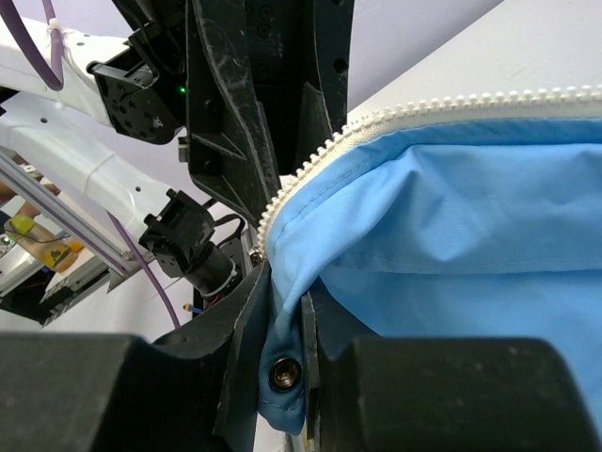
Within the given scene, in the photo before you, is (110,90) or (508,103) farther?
(110,90)

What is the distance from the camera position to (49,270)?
1.113 m

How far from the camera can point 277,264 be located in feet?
0.392

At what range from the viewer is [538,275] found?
0.432 feet

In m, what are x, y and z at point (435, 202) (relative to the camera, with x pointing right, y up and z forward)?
(0.044, 0.009, 0.119)

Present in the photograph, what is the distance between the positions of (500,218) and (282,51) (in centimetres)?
12.5

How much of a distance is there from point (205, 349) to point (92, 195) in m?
0.433

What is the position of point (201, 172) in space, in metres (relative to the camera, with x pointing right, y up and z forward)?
(-0.052, 0.031, 0.192)

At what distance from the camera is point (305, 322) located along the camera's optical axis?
9.0 cm

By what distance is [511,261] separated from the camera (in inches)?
4.92

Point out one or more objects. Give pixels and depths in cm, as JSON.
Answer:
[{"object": "snap", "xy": [282, 375], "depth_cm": 10.4}, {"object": "jacket", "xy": [451, 207], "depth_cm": 11.9}]

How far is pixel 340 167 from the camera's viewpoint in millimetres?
119

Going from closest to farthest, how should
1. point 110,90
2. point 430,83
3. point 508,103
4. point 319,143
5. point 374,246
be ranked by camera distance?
1. point 508,103
2. point 374,246
3. point 319,143
4. point 110,90
5. point 430,83

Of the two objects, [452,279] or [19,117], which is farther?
[19,117]

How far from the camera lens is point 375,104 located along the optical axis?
70.4 centimetres

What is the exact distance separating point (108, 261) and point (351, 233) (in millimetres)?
806

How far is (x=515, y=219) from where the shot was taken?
0.117 m

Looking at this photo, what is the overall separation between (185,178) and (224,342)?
74.6cm
